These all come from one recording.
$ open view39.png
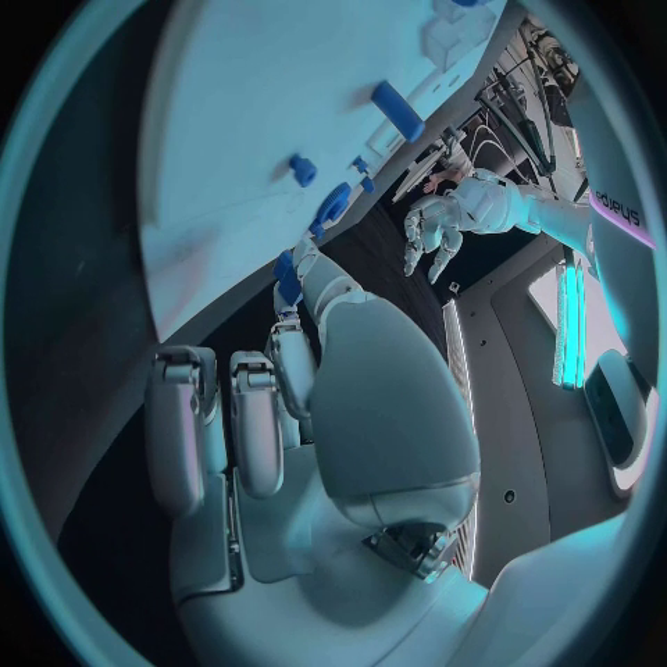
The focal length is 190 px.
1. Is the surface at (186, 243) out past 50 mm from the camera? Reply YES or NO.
YES
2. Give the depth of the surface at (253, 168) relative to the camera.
It's about 78 mm away.
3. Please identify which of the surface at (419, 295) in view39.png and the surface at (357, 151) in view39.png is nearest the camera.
Should be the surface at (357, 151) in view39.png.
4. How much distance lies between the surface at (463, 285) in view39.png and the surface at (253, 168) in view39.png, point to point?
Just about 3183 mm.
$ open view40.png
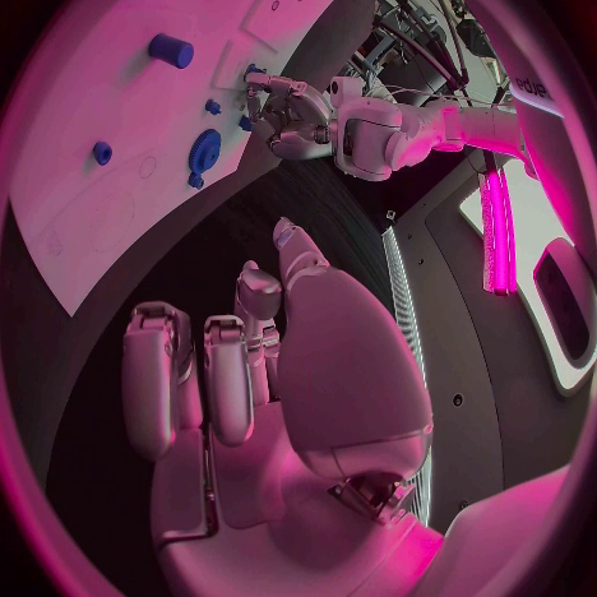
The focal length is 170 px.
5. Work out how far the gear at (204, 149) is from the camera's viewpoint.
191 mm.
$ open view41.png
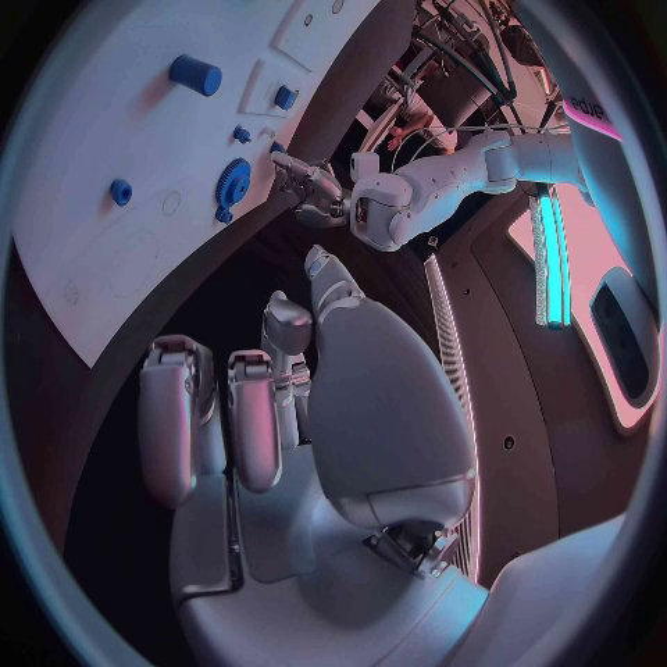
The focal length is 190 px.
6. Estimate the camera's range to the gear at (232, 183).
197 mm.
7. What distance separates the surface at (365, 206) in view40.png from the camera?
It's roughly 2465 mm from the lens.
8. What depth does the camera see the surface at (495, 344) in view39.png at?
Around 1565 mm.
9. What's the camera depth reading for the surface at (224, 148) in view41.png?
Looks like 157 mm.
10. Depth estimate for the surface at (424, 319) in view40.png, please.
Looks like 1488 mm.
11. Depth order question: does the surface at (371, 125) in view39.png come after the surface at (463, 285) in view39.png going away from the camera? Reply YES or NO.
NO
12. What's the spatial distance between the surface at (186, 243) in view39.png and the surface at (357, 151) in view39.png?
Around 181 mm.
